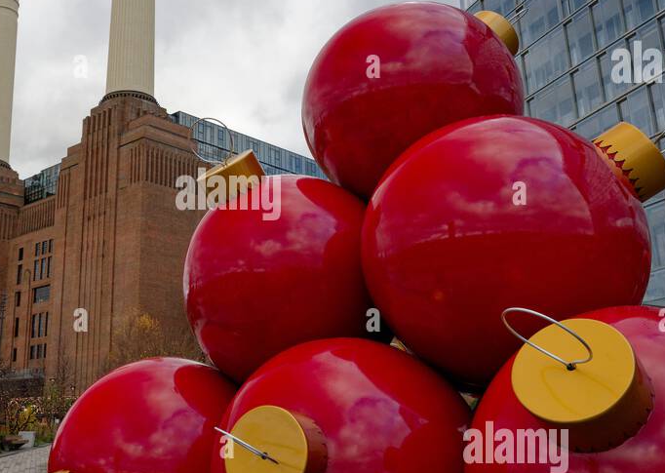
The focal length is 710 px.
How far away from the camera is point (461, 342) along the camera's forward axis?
3.43 metres

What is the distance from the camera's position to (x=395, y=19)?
13.9 ft

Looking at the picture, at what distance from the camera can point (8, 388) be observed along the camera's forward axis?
4206cm

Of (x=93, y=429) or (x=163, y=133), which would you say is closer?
(x=93, y=429)

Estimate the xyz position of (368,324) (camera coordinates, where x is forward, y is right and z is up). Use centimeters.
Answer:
(404, 19, -49)

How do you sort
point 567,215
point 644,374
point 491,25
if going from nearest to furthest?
point 644,374
point 567,215
point 491,25

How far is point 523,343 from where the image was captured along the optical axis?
334 cm

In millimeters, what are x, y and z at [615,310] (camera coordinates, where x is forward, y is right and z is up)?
(3160, 1158, -310)

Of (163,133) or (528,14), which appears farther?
(163,133)

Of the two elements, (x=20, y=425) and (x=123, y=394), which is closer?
(x=123, y=394)

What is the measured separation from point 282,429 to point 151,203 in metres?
62.4

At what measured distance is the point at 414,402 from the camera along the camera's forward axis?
3323 millimetres

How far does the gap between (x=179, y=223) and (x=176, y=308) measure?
806cm

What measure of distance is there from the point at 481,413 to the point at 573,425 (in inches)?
22.9

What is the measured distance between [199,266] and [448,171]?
1.57m

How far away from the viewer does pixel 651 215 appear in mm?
32905

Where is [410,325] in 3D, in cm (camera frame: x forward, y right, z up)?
(351, 36, -43)

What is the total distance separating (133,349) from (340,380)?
175 feet

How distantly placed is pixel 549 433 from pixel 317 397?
1022mm

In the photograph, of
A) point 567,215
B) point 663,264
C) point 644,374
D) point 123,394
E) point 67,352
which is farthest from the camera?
point 67,352

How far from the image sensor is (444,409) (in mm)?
3379

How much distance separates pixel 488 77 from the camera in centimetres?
427

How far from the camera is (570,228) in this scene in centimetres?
332
